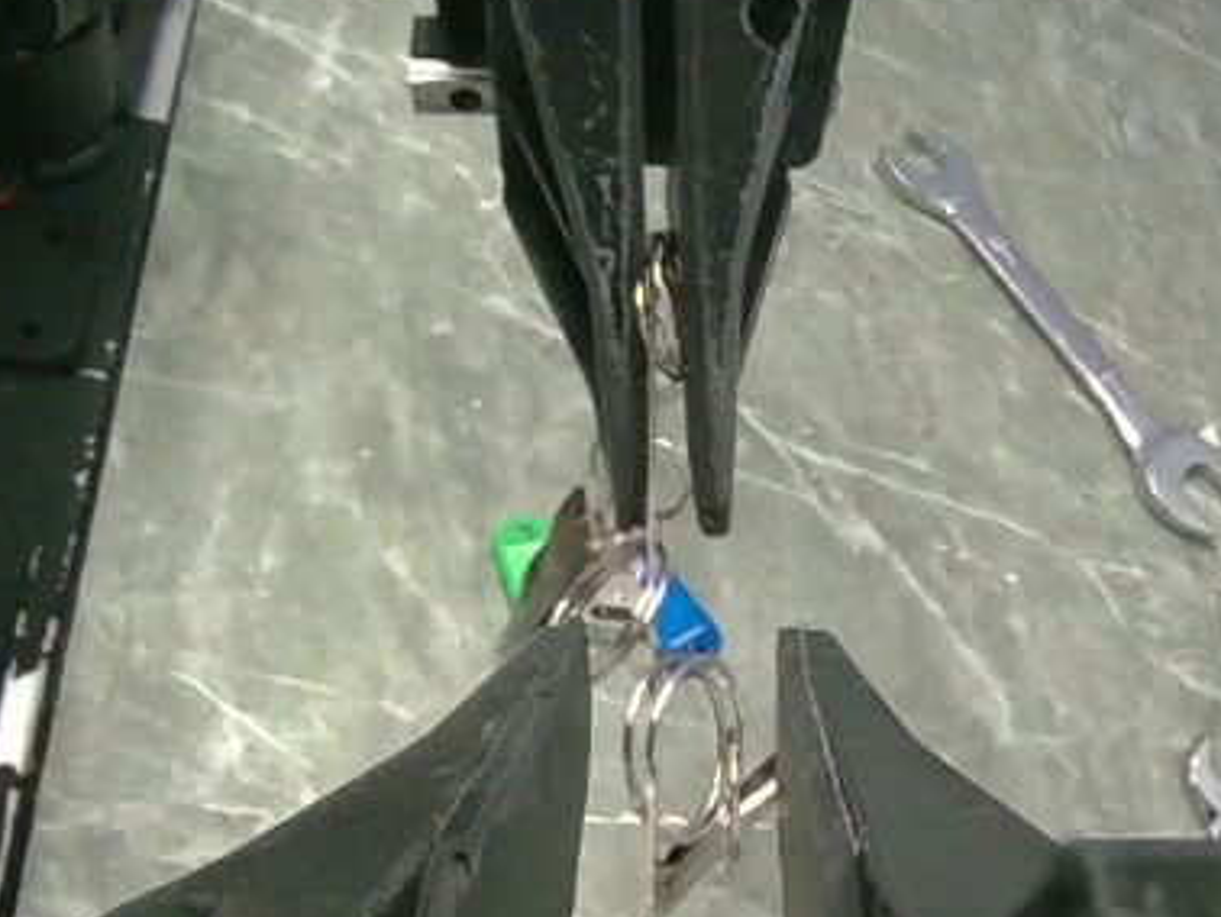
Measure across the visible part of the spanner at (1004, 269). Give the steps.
Real span ~ 19.5 cm
Edge pixels: (902, 150), (1188, 484)
Span in the image = sqrt((1188 - 902)**2 + (484 - 150)**2) = 440 px
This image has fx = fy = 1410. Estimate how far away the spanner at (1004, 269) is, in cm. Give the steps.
Depth = focal length * real span / span in the image = 1410 * 19.5 / 440 = 62.5 cm
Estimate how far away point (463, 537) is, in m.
0.472
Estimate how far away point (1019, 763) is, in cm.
49.4
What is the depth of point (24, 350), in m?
0.447
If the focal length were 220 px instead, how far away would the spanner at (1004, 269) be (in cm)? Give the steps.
Depth = focal length * real span / span in the image = 220 * 19.5 / 440 = 9.8 cm
